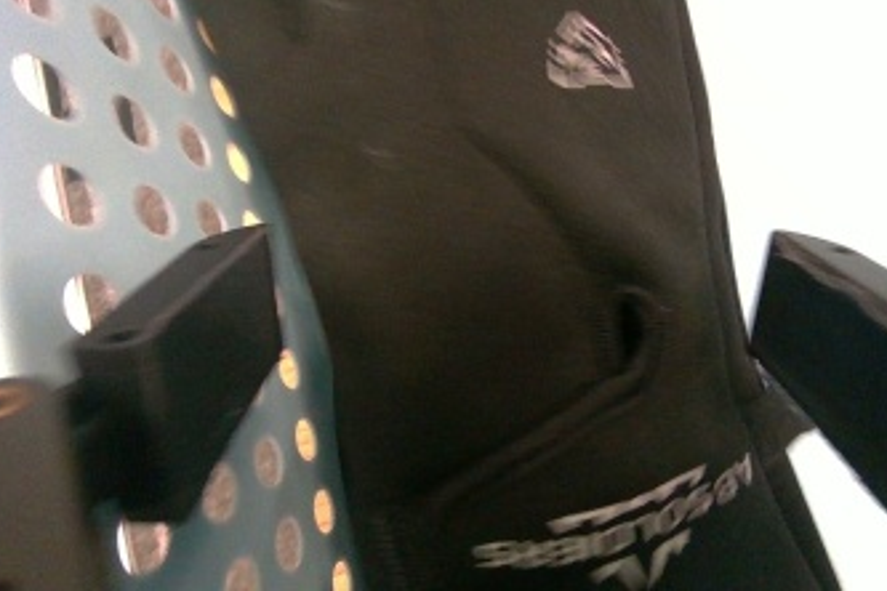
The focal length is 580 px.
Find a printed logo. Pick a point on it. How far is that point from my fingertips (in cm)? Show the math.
Where the fingertips would meet: pixel (505, 246), depth: about 10.8 cm
Printed logo: pixel (584, 57), depth: about 10.6 cm
Ahead = object depth - fingertip depth = 10.6 - 10.8 = -0.2 cm
Right of the fingertips: about 1.5 cm
Down from the fingertips: about -3.5 cm
Total distance = sqrt(ahead^2 + right^2 + down^2) = sqrt((-0.2)^2 + 1.5^2 + (-3.5)^2) = 3.8 cm
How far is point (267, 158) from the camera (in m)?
0.113
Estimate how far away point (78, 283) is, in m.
0.075
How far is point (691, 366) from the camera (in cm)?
10.3
